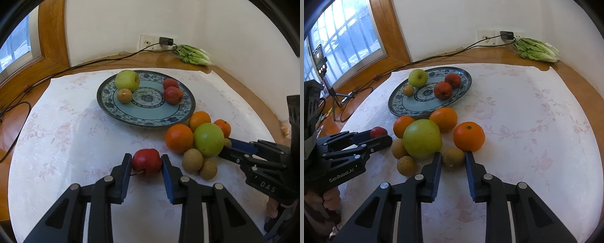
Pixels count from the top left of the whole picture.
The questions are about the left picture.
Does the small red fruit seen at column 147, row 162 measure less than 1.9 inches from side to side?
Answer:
yes
